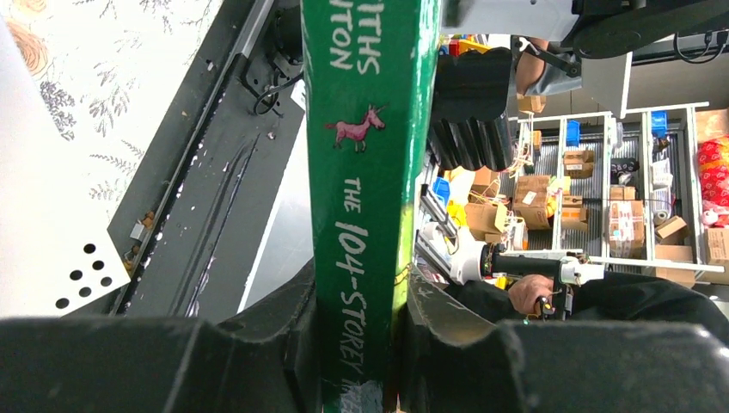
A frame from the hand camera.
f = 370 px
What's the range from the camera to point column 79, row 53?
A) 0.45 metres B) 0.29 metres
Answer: B)
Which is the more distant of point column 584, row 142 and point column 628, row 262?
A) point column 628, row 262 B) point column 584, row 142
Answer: B)
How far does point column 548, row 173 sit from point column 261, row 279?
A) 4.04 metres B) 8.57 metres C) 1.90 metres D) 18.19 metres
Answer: A)
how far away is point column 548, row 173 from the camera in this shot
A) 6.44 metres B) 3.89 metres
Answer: B)
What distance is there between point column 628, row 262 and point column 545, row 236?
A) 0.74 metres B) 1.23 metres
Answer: A)
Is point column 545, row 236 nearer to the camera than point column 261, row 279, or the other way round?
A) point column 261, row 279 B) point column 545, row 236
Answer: A)
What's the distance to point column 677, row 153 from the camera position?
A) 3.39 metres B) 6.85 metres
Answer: A)
